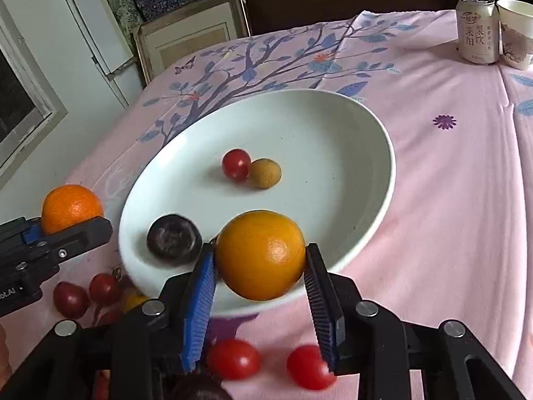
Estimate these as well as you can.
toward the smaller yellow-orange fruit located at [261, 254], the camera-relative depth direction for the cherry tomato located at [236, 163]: closer
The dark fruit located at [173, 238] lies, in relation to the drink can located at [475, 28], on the left side of it in the image.
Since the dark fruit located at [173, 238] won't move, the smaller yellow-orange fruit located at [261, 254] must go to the left in the image to meet it.
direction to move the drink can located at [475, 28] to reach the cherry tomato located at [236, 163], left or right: left
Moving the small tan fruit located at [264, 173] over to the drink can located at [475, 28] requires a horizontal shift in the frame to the right.
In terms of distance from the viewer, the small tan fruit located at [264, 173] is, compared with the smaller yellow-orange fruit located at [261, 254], farther.
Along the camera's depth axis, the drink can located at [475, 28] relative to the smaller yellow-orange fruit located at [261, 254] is farther.
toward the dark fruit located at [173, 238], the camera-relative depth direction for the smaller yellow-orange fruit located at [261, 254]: farther
